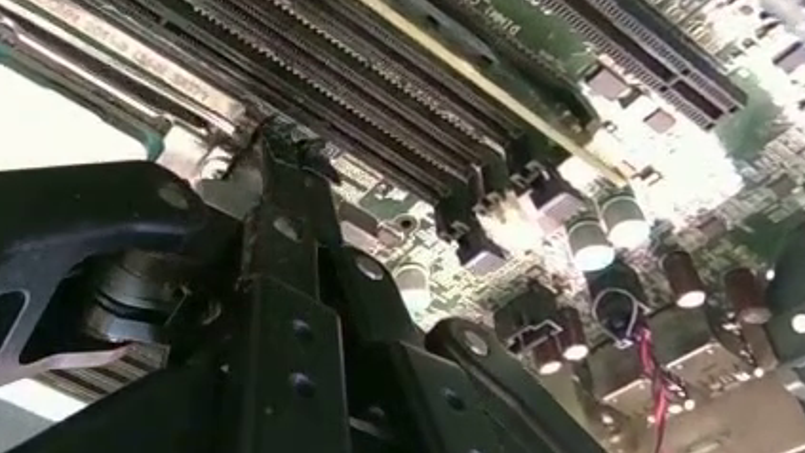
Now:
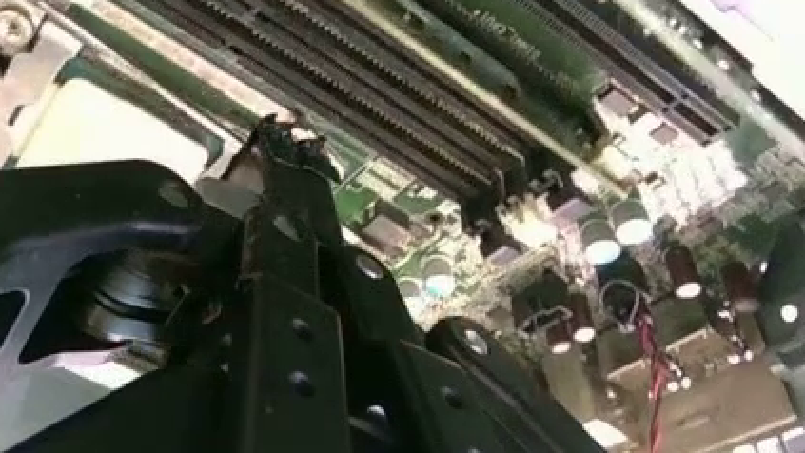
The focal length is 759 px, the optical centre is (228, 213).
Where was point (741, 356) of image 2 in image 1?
[750, 374]
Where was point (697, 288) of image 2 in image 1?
[700, 297]
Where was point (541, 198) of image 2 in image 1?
[524, 196]
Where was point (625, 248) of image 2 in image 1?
[618, 253]
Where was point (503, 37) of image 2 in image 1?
[477, 8]
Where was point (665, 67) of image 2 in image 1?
[662, 37]
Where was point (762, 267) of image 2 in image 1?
[769, 274]
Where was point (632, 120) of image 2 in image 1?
[624, 105]
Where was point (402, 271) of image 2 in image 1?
hidden
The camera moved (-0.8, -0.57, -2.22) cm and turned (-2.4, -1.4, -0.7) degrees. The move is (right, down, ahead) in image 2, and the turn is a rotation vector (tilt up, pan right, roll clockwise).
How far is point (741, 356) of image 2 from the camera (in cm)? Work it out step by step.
In image 1: (750, 374)
Lens distortion: too large to triangulate
Estimated depth ≈ 19.4 cm
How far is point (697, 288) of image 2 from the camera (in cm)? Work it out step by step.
In image 1: (700, 297)
Lens distortion: small
With the camera's turn undone = (700, 297) rotated by (2.4, 1.4, 0.7) degrees = (723, 272)
Shift in x = 723 − 697 = 26 px
Pixels from centre = 723 − 228 = 495 px
Depth = (focal length × move right − pixels from centre × move ahead) ÷ shift = (759 × (-0.8) − 495 × (-2.22)) ÷ 26 = (-607.2 − (-1098.9)) ÷ 26 = 491.7 ÷ 26 = 18.9 cm
